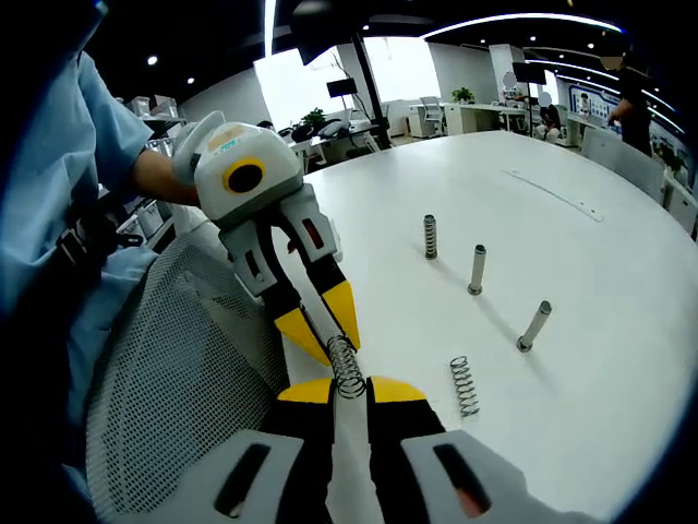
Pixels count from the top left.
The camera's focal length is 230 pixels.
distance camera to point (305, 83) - 125.6 inches.
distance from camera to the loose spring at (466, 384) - 6.2 inches.
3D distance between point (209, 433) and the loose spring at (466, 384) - 8.7 inches.
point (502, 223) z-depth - 12.0 inches.
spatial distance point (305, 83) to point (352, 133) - 150.8 inches.
